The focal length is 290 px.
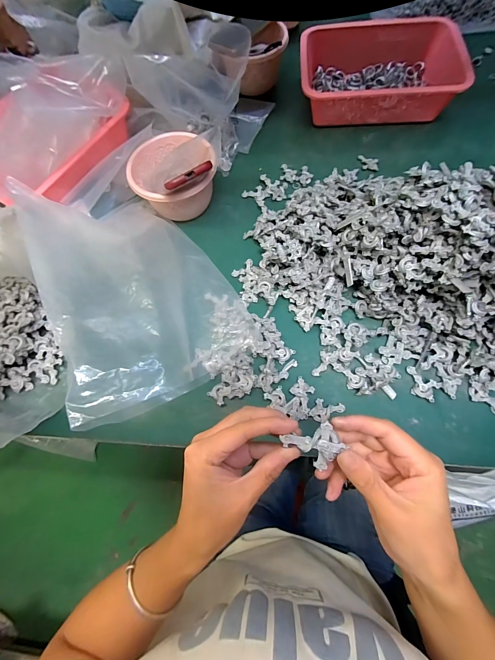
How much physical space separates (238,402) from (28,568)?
116.4 centimetres

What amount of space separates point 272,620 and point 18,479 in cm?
123.7

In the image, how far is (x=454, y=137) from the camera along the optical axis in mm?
582

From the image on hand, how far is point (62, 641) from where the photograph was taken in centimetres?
27.3

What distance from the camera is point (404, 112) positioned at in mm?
592

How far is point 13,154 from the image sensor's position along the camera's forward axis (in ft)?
1.538

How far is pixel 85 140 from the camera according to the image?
1.727 feet

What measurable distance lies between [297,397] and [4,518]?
4.118 ft

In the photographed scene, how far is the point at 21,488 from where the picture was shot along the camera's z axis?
3.417 feet

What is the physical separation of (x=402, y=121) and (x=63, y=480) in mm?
1467

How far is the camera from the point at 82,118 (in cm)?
48.2

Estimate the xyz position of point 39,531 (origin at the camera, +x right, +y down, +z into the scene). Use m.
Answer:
(-0.736, 0.711, 1.019)

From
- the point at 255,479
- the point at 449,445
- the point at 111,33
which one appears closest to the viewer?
the point at 255,479

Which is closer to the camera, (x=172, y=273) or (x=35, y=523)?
(x=172, y=273)

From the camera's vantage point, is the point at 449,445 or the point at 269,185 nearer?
the point at 449,445

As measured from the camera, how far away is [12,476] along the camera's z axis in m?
1.043

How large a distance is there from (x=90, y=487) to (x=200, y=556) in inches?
42.30

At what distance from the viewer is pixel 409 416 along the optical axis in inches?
15.26

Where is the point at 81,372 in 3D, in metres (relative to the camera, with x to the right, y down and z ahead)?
(-0.166, 0.042, 0.288)

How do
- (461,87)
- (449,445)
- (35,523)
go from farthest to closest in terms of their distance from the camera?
(35,523) > (461,87) > (449,445)

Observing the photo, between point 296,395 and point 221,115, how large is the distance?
0.565 m

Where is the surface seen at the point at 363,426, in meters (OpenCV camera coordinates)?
(0.086, 0.071, 0.212)

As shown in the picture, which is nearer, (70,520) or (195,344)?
(195,344)
